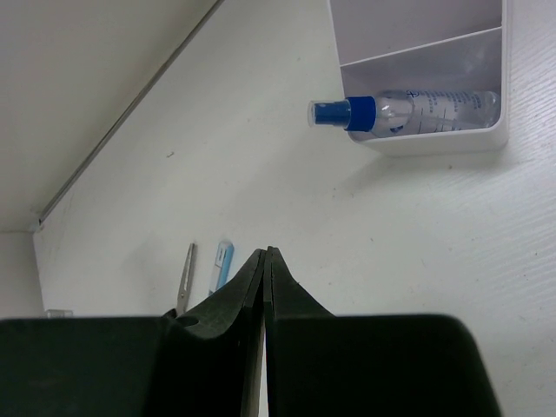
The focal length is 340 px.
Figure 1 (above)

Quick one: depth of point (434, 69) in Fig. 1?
21.2 cm.
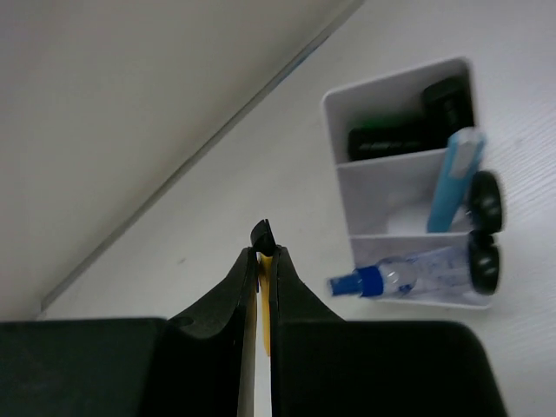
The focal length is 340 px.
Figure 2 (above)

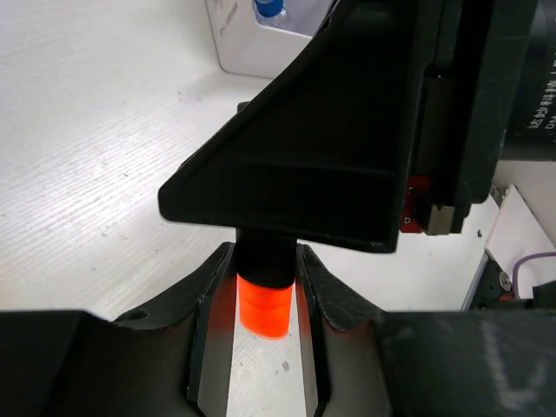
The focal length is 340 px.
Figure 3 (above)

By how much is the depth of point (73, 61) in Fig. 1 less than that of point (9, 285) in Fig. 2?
19.9 cm.
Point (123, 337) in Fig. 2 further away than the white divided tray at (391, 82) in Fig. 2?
Nope.
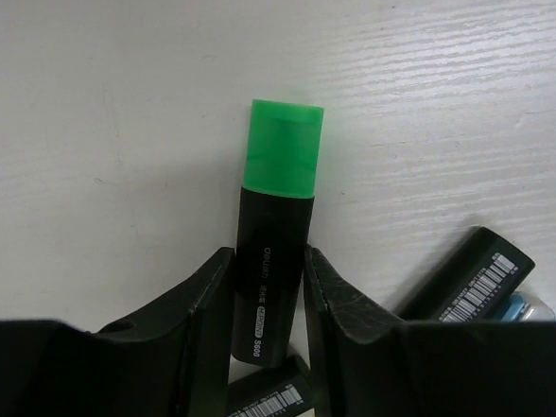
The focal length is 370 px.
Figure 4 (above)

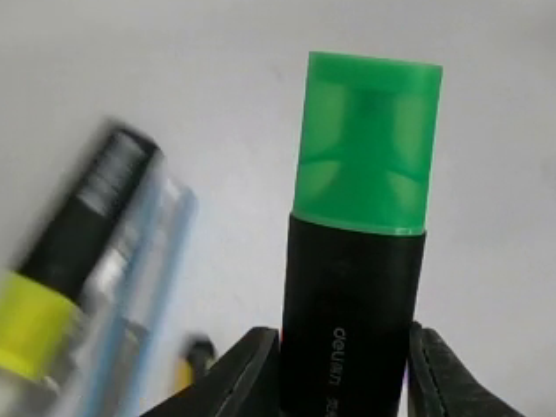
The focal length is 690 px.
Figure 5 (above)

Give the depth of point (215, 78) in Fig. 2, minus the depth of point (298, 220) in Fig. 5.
30.4 cm.
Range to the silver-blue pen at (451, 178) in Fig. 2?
20.9 cm.
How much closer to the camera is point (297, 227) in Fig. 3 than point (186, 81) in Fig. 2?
31.9 cm.
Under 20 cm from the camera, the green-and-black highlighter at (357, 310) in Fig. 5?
Yep.
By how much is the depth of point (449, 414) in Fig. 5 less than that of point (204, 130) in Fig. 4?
5.9 cm.
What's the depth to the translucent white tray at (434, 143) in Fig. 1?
23.0 cm.
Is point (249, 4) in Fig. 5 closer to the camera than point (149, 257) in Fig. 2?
Yep.
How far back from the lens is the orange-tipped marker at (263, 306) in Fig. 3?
14.2 cm.
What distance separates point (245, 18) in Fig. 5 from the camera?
33.0 cm.
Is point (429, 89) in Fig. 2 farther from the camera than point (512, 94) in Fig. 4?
Yep.
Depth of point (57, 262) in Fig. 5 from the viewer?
27.0 cm.
